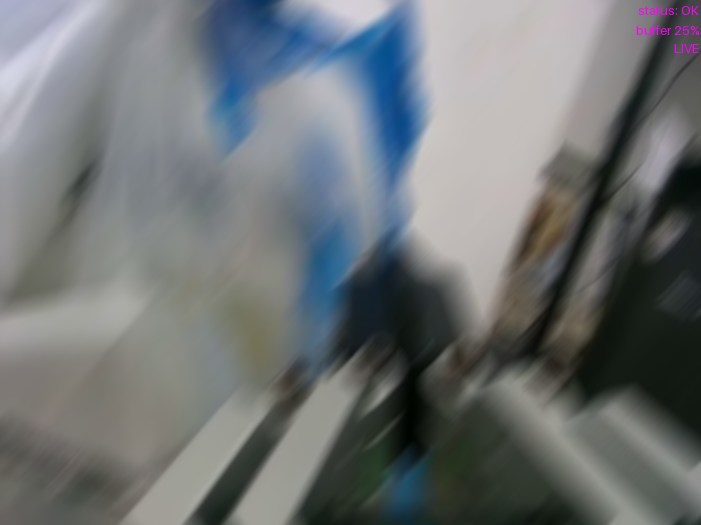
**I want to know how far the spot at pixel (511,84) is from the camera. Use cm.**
It's about 44.8 centimetres away.

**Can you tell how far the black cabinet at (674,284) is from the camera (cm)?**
55.5 centimetres or so.

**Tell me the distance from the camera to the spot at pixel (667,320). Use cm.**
About 55.7 centimetres from the camera.

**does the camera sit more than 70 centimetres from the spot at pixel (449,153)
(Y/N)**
N

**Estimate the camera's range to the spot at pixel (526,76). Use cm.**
45.8 centimetres, roughly.

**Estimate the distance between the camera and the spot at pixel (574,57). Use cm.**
51.0 centimetres from the camera.

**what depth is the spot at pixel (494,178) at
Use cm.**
Roughly 49.5 centimetres from the viewpoint.

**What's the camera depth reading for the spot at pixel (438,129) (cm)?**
39.9 centimetres, roughly.

